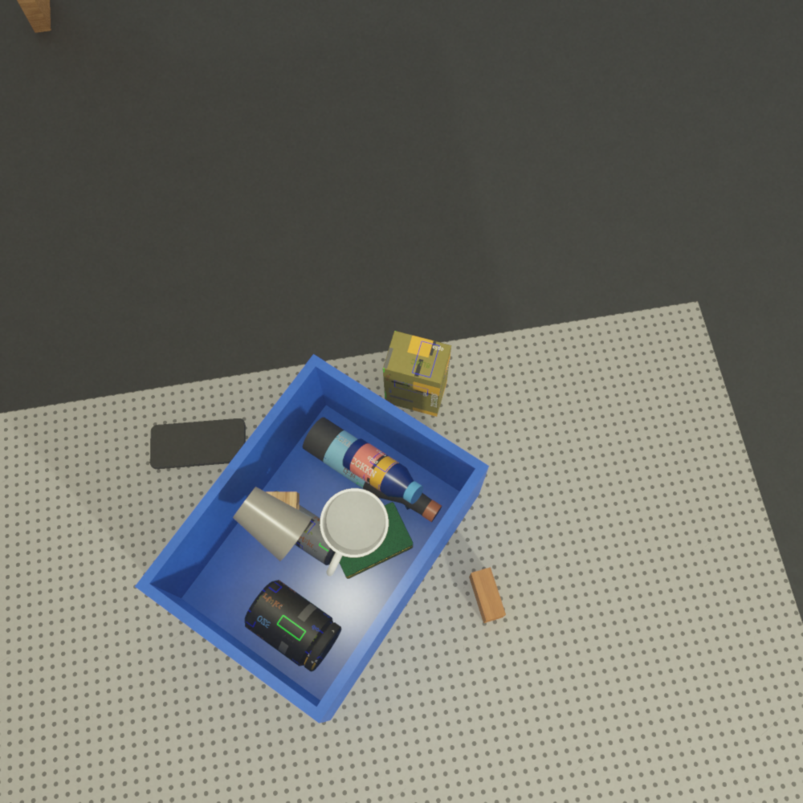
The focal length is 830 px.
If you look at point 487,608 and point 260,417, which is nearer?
point 487,608

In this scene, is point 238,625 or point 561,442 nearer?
point 238,625

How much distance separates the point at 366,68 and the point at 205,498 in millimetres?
1671

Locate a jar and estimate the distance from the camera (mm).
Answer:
[292,625], 1162 mm

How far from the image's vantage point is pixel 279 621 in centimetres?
116.4

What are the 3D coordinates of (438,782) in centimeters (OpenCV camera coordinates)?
(5.2, 53.5, 117.0)

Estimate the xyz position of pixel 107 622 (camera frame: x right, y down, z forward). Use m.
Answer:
(-0.440, 0.331, 1.246)

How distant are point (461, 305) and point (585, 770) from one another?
1.23 m

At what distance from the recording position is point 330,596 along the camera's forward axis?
125.4cm

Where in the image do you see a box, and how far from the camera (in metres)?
(416, 372), 1.216 metres

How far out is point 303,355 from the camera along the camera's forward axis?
6.860 feet

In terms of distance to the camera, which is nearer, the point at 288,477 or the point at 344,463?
the point at 344,463

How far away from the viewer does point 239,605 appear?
1.25 meters

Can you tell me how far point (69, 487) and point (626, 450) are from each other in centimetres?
88.7

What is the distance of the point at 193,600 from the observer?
125.3 cm

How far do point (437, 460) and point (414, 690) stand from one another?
335mm

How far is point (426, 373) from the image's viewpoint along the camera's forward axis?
1215 mm

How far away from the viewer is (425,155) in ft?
7.52

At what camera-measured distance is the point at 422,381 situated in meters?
1.22
